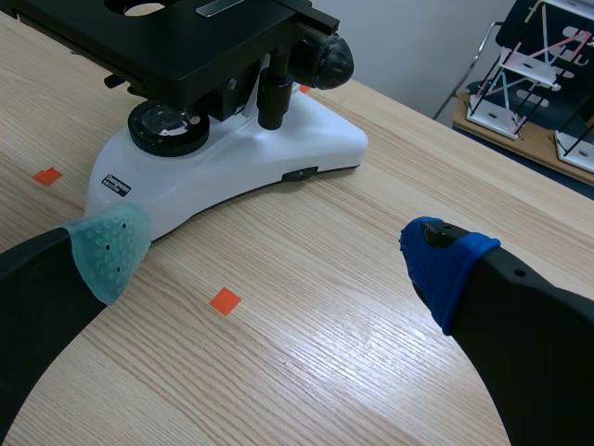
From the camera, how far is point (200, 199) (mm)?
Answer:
318 millimeters
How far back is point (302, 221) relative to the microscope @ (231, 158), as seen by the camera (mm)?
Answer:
53 millimeters
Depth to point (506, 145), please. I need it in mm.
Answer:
1040 millimeters
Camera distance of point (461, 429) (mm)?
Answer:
280 millimeters
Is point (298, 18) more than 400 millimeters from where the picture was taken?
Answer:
no
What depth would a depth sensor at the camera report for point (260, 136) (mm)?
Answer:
341 millimeters
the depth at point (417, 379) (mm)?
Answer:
297 millimeters
